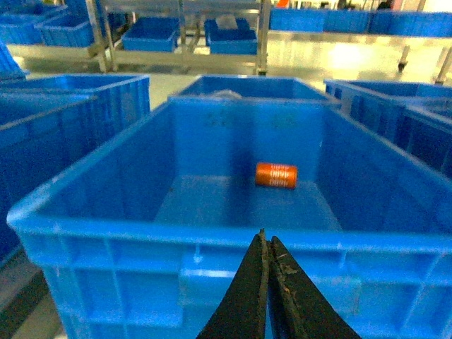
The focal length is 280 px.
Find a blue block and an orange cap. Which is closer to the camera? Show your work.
Blue block: at (159, 213), depth ~ 46.7 cm
Orange cap: at (270, 174), depth ~ 53.8 cm
Comparison: 46.7 < 53.8
Answer: blue block
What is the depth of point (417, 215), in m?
0.26
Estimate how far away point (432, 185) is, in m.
0.24
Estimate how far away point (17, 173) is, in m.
0.37
